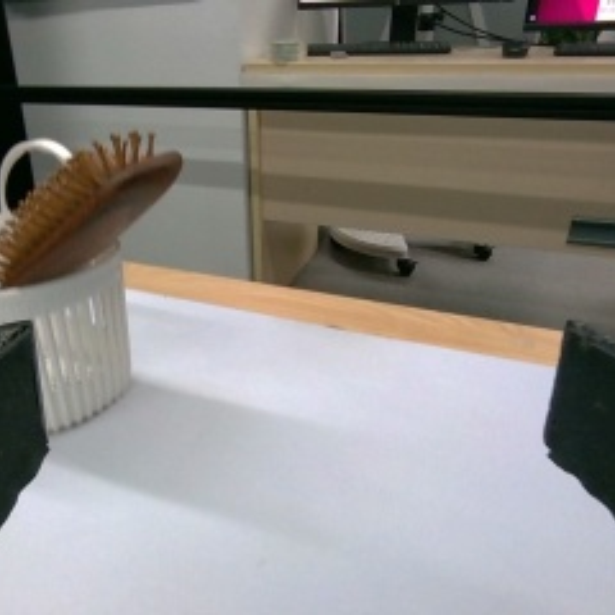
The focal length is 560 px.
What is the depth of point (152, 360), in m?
0.410
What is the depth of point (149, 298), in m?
0.504
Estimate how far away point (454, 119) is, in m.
1.279
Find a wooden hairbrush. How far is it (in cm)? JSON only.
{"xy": [80, 208], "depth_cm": 26.3}
